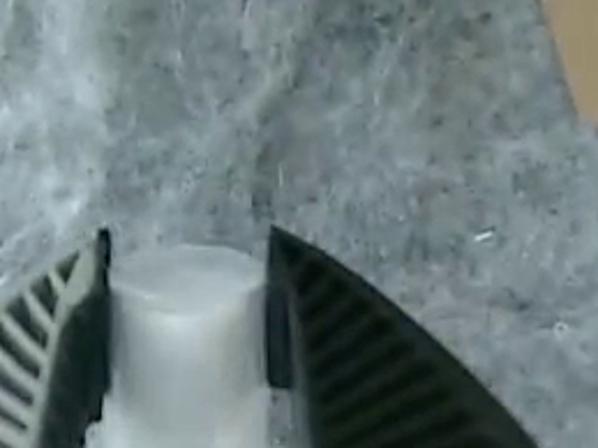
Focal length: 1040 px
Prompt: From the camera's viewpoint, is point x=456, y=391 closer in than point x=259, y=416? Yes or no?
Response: Yes.

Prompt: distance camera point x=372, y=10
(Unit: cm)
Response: About 16.7 cm.

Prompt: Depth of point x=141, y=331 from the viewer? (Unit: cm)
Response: About 12.3 cm.

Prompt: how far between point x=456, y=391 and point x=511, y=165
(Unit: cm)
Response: About 7.4 cm.

